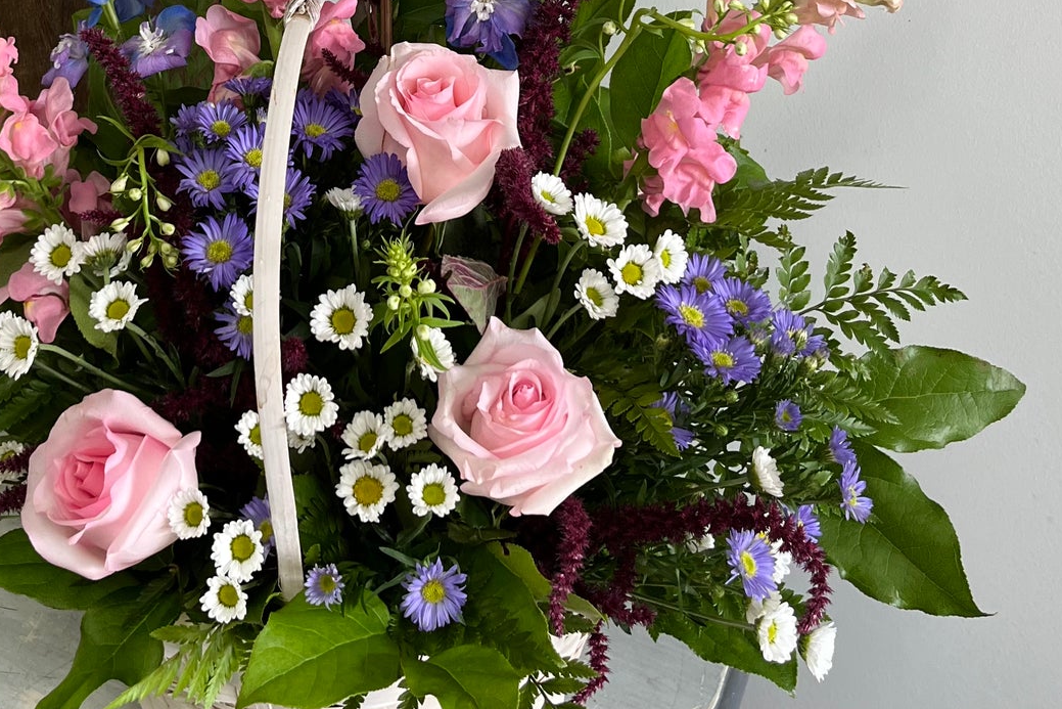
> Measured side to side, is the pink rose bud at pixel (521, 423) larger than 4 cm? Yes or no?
Yes.
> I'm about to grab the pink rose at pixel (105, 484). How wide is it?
Approx. 6.7 cm.
